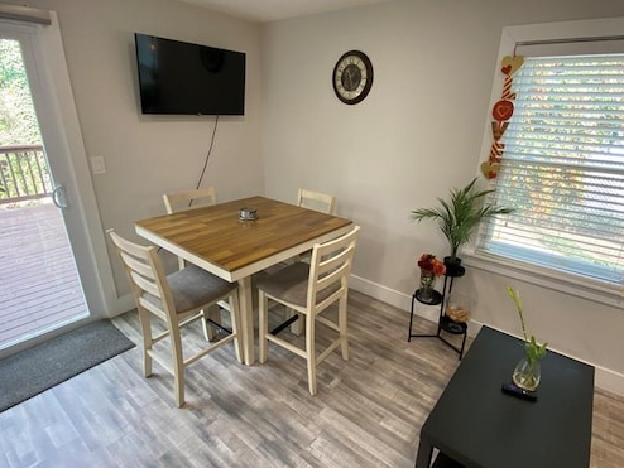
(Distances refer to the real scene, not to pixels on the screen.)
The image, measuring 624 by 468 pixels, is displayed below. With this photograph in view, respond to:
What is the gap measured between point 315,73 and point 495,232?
76.7 inches

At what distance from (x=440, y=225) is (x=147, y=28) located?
8.32ft

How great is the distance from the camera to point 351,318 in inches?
105

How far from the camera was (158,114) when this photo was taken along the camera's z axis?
8.50 feet

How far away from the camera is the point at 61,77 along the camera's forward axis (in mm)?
2173

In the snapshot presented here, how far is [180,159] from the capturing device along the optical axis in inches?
113

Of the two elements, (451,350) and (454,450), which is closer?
(454,450)

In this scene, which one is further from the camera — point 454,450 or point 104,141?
point 104,141

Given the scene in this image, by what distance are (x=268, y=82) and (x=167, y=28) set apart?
0.93m

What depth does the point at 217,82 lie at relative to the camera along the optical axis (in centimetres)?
283

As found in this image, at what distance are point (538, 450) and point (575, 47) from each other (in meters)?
1.95

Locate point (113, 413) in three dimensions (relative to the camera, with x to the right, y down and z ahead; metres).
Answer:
(-1.07, 0.98, 1.89)

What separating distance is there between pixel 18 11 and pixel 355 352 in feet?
9.12

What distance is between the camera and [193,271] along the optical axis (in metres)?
2.18

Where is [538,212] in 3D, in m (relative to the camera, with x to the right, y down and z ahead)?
(1.44, -0.13, 1.96)

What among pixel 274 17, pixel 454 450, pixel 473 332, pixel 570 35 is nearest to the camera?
pixel 454 450

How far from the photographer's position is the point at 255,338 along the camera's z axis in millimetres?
2424

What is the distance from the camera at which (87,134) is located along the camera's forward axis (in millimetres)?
2354

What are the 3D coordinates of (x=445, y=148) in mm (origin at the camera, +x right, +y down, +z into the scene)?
(945, -598, 2237)

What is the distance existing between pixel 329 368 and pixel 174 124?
222 centimetres

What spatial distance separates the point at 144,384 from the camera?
2075 millimetres

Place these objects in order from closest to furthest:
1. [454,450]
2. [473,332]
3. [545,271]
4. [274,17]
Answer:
[454,450]
[545,271]
[473,332]
[274,17]
